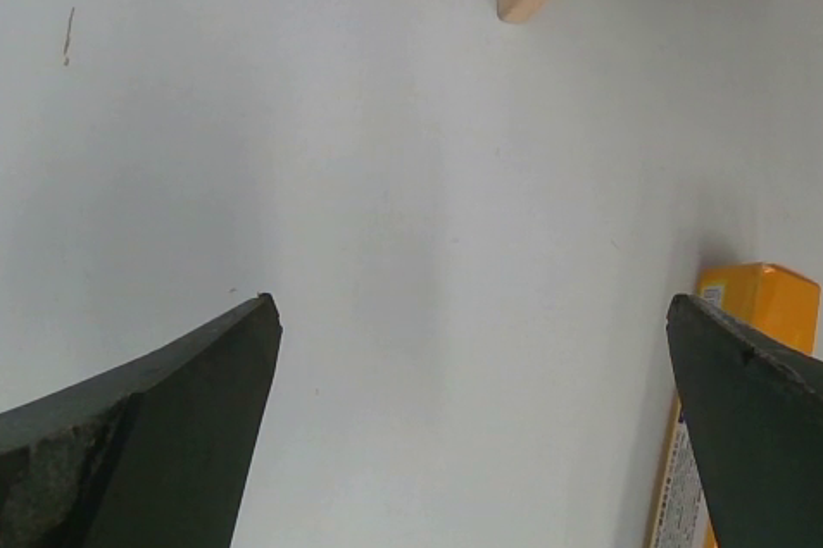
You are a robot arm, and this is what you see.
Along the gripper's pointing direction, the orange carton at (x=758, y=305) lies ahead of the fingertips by 99 mm.
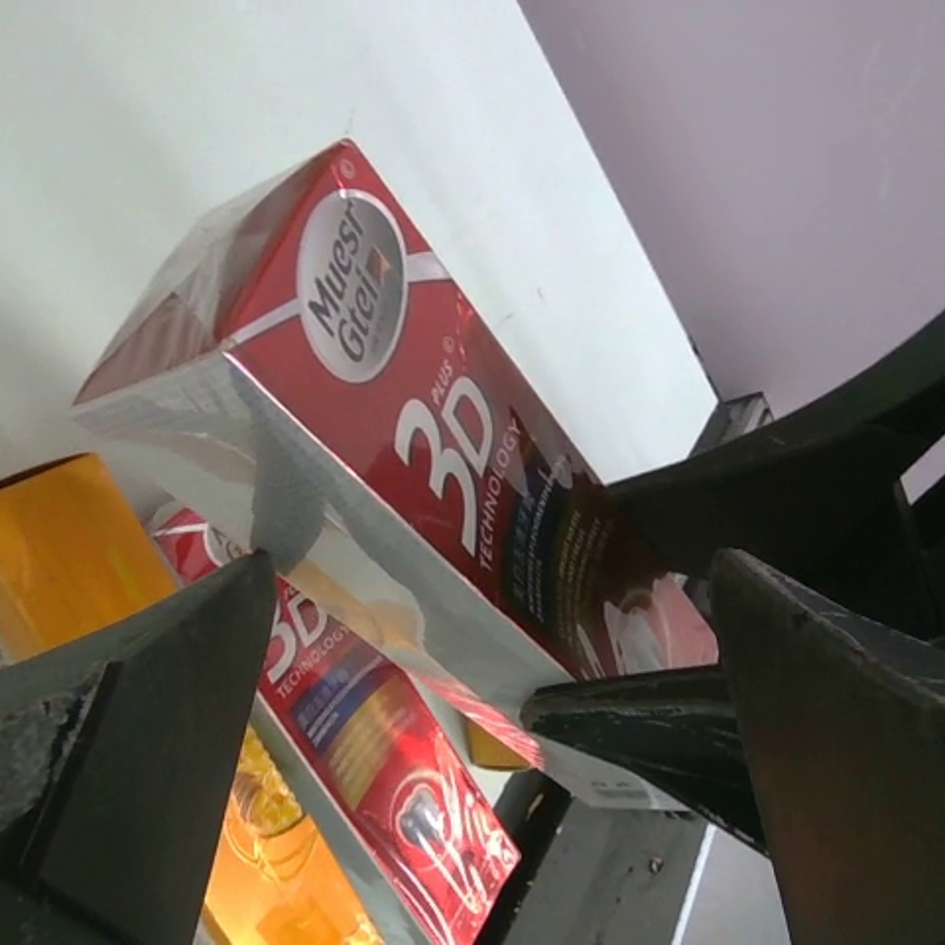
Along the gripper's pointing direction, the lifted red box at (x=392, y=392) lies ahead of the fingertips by 19 mm.
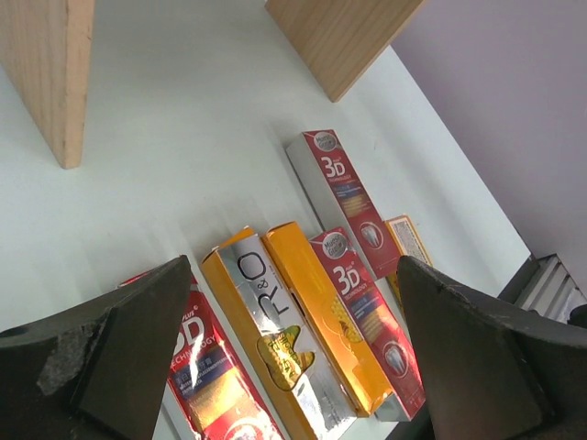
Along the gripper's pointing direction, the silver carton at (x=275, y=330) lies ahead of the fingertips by 41 mm.
